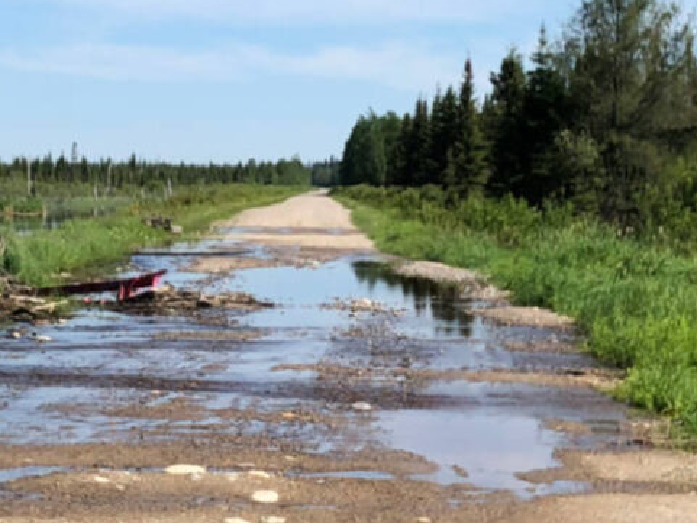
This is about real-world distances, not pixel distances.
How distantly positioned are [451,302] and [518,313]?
8.02 feet

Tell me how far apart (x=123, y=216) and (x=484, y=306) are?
32264 mm

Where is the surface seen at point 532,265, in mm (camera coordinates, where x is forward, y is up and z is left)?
(27117, -91, -4049)

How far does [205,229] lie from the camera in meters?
54.7

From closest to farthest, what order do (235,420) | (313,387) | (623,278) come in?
(235,420) < (313,387) < (623,278)

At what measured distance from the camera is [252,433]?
11349 mm

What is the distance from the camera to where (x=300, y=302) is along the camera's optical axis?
24762mm

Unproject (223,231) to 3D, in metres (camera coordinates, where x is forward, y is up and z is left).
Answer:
(54.12, 1.38, 5.69)

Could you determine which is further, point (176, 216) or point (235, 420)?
point (176, 216)

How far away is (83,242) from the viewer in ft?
112

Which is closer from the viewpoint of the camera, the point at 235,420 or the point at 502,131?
the point at 235,420

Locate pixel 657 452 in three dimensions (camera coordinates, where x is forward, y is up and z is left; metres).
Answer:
(11.18, -1.73, -2.76)

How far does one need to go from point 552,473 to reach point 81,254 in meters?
24.1

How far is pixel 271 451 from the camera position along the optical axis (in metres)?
10.6

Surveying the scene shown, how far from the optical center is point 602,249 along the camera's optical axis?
27517 millimetres

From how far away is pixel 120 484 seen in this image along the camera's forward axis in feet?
29.9

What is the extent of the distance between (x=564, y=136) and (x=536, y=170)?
14.9 ft

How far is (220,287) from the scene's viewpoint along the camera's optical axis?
89.0 feet

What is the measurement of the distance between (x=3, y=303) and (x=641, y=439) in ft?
42.4

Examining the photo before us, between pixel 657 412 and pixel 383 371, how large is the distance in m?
3.73

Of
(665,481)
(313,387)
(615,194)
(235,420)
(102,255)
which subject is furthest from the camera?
(615,194)

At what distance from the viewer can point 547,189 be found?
4934cm

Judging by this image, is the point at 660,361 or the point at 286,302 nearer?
the point at 660,361
